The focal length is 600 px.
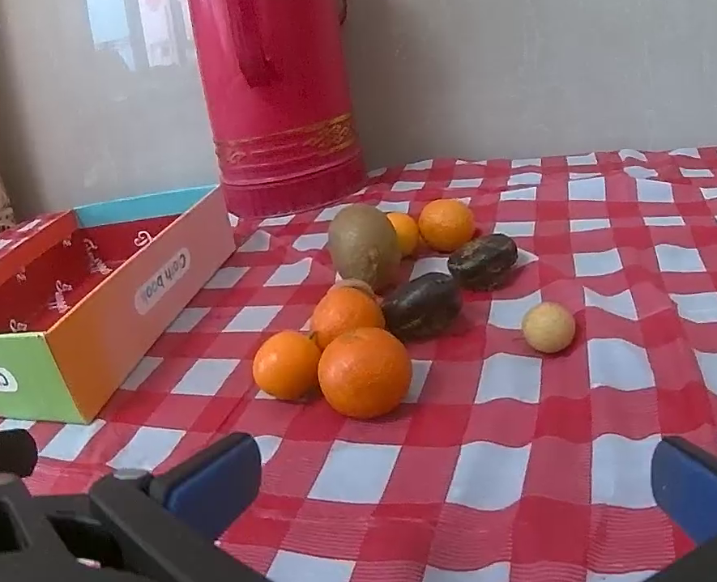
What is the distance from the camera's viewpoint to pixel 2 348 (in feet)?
0.956

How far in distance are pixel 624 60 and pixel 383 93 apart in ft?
0.866

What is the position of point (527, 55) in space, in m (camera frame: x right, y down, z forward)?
(0.170, -0.249, 0.582)

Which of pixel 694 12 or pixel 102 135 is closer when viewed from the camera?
pixel 694 12

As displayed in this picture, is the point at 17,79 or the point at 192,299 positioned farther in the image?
the point at 17,79

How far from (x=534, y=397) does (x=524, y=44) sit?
451mm

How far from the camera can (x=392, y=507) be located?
21.6cm

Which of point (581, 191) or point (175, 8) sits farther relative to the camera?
point (175, 8)

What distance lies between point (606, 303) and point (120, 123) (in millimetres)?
689

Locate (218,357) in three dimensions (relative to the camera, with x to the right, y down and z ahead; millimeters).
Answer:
(-84, 39, 350)

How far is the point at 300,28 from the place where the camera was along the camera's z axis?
1.670ft

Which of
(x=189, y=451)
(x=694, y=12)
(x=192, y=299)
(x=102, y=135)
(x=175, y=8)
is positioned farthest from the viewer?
(x=102, y=135)

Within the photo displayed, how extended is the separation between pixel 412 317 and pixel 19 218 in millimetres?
849

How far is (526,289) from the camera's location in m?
0.344

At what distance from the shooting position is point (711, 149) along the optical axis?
0.540 m

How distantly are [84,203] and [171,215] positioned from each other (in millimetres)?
422

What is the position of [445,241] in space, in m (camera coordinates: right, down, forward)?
(0.059, -0.034, 0.412)

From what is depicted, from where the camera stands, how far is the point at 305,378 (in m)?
0.287

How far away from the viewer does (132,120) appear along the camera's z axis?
753mm

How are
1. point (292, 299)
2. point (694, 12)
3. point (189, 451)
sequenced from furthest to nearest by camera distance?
point (694, 12), point (292, 299), point (189, 451)

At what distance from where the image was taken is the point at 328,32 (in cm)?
53.5

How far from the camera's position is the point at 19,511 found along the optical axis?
75 mm

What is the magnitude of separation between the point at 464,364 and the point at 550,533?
0.122m
